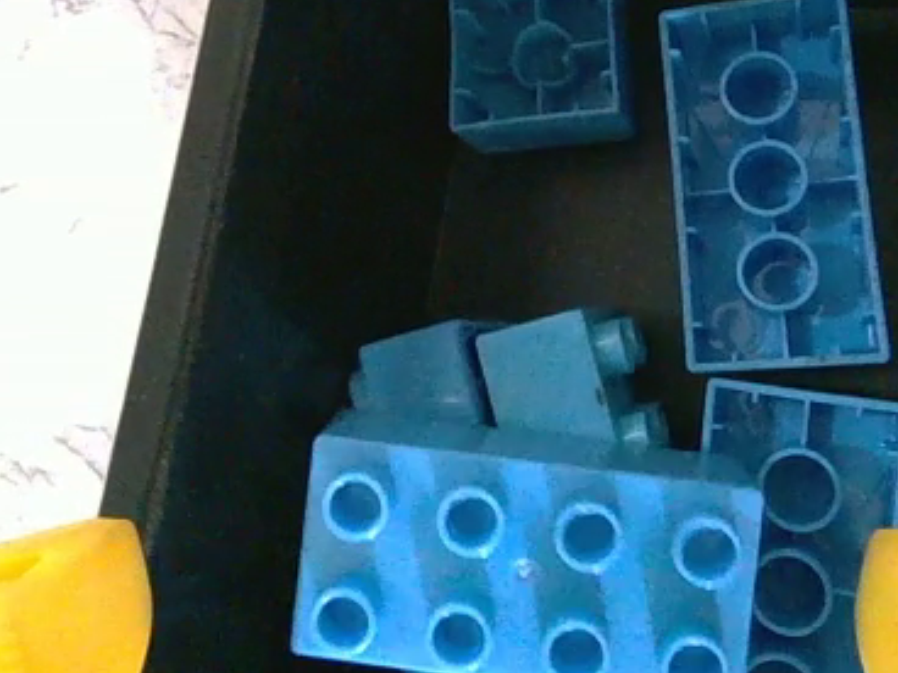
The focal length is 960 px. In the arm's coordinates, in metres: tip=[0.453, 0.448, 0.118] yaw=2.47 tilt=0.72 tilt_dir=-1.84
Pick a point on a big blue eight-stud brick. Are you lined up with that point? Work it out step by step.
Big blue eight-stud brick: at (523, 576)
Going straight down, the gripper lands at: (600, 532)
Offset right in the picture ≈ -0.011 m
Offset up in the picture ≈ -0.006 m
Picture right, in the arm's axes = (cos(yaw), sin(yaw)) = (cos(2.47), sin(2.47)) = (-0.783, 0.622)
Picture up, in the arm's axes = (-sin(yaw), cos(yaw)) = (-0.622, -0.783)
Move = offset right × picture right + offset up × picture up = -0.011 × (-0.783, 0.622) + (-0.006) × (-0.622, -0.783) = (0.012, -0.002) m
Target = tip + move = (0.453, 0.448) + (0.012, -0.002) = (0.465, 0.446) m
Distance to move = √(0.012² + (-0.002)²) = 0.012 m
Lined up (within 0.02 m)? 0.012 < 0.02, so yes
